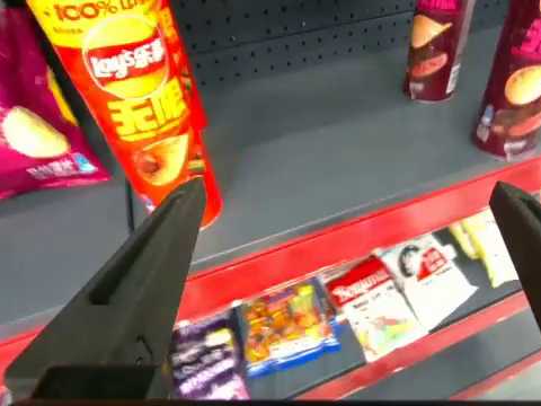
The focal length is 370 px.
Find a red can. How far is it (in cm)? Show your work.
Location: (448, 43)
Opposite edges: (411, 43), (460, 53)
Span in the image = √((460 - 411)² + (53 - 43)²) = 50 px
True span ≈ 5.9 cm
Distance = focal length · true span / span in the image = 370 · 5.9 / 50 = 43.7 cm
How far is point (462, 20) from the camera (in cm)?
40.4
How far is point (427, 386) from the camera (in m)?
0.992
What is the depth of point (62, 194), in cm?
36.8
